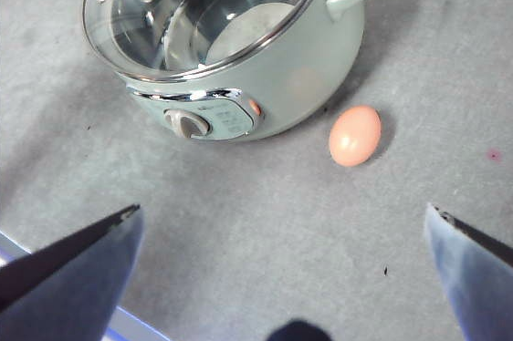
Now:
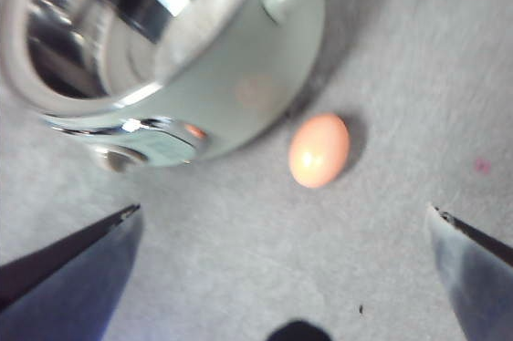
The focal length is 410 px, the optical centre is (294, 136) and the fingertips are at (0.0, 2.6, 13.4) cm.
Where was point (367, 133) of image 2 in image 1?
[395, 126]
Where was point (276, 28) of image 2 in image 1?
[332, 27]
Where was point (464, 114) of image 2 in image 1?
[479, 113]
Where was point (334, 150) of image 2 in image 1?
[368, 136]
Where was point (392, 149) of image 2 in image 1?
[416, 140]
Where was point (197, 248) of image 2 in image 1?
[239, 218]
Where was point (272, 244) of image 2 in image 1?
[307, 216]
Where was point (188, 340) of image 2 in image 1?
[227, 297]
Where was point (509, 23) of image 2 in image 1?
out of view
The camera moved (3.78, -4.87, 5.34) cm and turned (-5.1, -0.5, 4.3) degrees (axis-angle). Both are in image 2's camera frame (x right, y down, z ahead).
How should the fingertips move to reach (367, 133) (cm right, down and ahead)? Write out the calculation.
Match in image 1: (395, 126)
Lens distortion: small
Without the rotation = (395, 126) rotated by (5.1, 0.5, -4.3) degrees = (397, 82)
Parallax in y = 82 - 133 = -51 px
Pixels from centre = 82 - 136 = -54 px
Depth = (focal length · move down - pixels from centre · move ahead) / parallax = (410 · (-4.87) - (-54) · 5.34) / (-51) = (-1996.7 - (-288.36)) / (-51) = -1708.34 / (-51) = 33.5 cm
Right of the camera = (x - centre x) · depth / focal length = (367 - 294) · 33.5 / 410 = 6.0 cm
Down from the camera = (y - centre y) · depth / focal length = (133 - 136) · 33.5 / 410 = -0.2 cm
Offset = (right, down, depth) - fingertips = (6.0, -0.2, 33.5) - (0.0, 2.6, 13.4) = (6.0, -2.8, 20.1) cm
Between the fingers? no
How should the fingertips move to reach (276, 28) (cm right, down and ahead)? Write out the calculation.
Match in image 1: (332, 27)
Lens distortion: small
Without the rotation = (332, 27) rotated by (5.1, 0.5, -4.3) degrees = (327, -16)
Parallax in x = 327 - 276 = 51 px
Pixels from centre = 327 - 294 = 33 px
Depth = (focal length · move right - pixels from centre · move ahead) / parallax = (410 · 3.78 - 33 · 5.34) / 51 = (1549.8 - 176.22) / 51 = 1373.58 / 51 = 26.9 cm
Right of the camera = (x - centre x) · depth / focal length = (276 - 294) · 26.9 / 410 = -1.2 cm
Down from the camera = (y - centre y) · depth / focal length = (28 - 136) · 26.9 / 410 = -7.1 cm
Offset = (right, down, depth) - fingertips = (-1.2, -7.1, 26.9) - (0.0, 2.6, 13.4) = (-1.2, -9.7, 13.5) cm
Between the fingers? no
